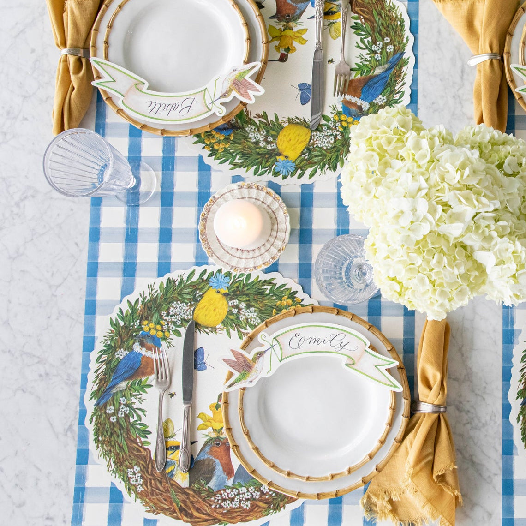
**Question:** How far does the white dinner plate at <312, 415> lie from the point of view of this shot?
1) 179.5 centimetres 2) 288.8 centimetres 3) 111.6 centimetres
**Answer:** 3)

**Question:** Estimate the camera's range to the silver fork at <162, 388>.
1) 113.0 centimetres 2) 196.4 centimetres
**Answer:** 1)

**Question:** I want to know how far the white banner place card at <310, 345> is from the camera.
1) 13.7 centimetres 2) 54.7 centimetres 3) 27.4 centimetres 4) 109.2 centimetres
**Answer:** 4)

